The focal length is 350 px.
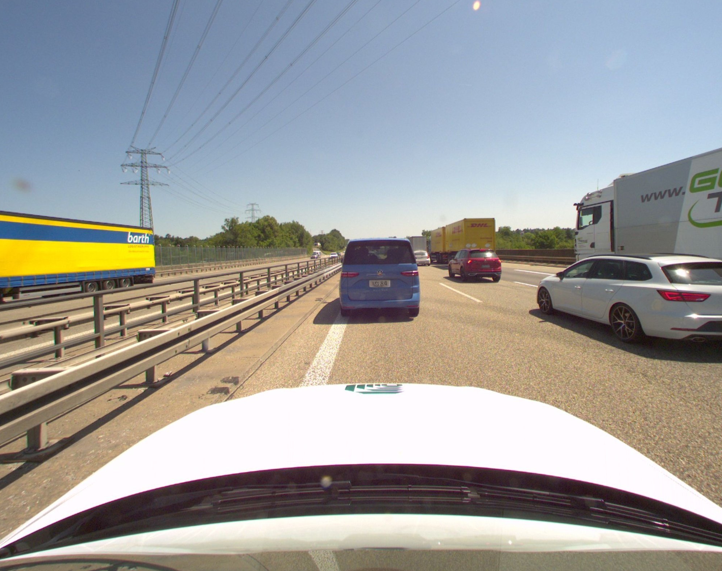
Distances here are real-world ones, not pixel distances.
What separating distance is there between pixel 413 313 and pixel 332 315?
199 cm

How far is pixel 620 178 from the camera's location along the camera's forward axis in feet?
32.7

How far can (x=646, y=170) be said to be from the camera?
9.12 meters

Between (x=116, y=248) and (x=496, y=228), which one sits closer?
(x=116, y=248)

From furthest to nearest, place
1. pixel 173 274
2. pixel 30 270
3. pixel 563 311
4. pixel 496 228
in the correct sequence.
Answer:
pixel 173 274
pixel 496 228
pixel 30 270
pixel 563 311

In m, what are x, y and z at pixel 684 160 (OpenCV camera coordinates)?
(7.74, -2.94, 7.95)

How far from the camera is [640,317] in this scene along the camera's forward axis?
535cm

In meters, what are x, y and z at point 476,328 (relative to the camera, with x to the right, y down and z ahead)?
(2.27, 0.82, 6.91)

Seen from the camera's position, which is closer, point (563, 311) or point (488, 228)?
point (563, 311)

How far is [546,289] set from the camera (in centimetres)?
827

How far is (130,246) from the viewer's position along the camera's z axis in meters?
22.6

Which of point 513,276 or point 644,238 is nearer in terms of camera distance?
point 644,238

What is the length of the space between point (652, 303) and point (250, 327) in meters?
6.77

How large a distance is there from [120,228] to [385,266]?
20836 mm

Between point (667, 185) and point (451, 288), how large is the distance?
748 cm

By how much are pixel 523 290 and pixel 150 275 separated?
24.0 m

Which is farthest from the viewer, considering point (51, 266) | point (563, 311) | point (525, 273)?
point (525, 273)

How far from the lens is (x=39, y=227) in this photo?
53.9ft

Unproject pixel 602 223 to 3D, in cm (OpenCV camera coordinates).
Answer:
(788, -200, 1112)

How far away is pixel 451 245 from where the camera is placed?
3278 centimetres

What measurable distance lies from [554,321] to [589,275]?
1229mm

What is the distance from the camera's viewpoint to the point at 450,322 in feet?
24.6

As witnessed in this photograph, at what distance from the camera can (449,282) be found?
1662cm
